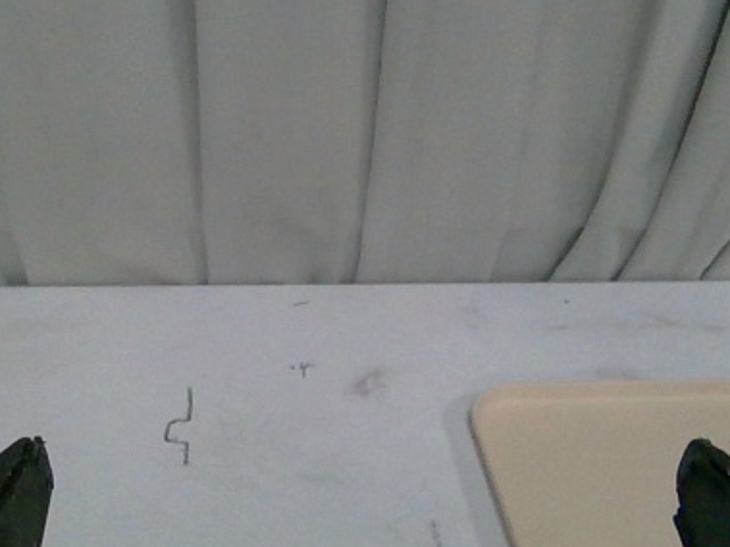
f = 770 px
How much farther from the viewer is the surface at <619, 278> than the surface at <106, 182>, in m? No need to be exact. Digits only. 0.13
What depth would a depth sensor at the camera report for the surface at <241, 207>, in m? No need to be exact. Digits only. 0.55
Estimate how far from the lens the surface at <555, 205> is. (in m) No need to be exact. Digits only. 0.60
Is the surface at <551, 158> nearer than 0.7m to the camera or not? yep
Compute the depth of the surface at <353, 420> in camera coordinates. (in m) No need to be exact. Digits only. 0.48
